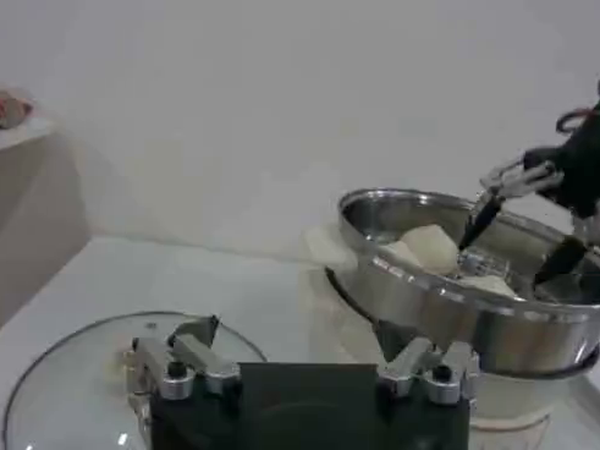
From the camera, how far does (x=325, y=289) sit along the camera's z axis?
0.447m

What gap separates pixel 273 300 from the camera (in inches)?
25.98

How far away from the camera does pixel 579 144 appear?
343mm

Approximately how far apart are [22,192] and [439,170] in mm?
771

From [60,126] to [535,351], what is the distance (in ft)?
2.485

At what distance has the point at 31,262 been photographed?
0.798m

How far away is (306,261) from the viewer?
789 mm

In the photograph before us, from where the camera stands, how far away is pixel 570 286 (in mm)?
470

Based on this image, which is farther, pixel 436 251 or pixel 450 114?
pixel 450 114

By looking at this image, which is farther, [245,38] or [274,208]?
[274,208]

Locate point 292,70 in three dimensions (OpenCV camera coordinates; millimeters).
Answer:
(-12, -248, 647)

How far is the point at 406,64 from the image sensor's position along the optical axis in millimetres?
644

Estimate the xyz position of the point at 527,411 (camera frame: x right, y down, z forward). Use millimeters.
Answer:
(211, 173, 384)

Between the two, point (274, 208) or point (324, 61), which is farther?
point (274, 208)

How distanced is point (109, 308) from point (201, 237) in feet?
0.789

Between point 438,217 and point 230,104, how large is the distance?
0.376m

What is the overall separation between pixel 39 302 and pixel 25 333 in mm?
69

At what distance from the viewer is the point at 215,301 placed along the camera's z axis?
2.066 feet

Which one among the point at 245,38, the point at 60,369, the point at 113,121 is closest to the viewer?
the point at 60,369

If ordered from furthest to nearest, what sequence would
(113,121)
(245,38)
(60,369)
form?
(113,121) > (245,38) > (60,369)

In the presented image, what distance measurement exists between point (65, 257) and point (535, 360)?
2.660 ft

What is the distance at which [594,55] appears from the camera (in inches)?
25.15

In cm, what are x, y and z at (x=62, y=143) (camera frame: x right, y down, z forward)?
(-42.5, -14.6, 69.7)
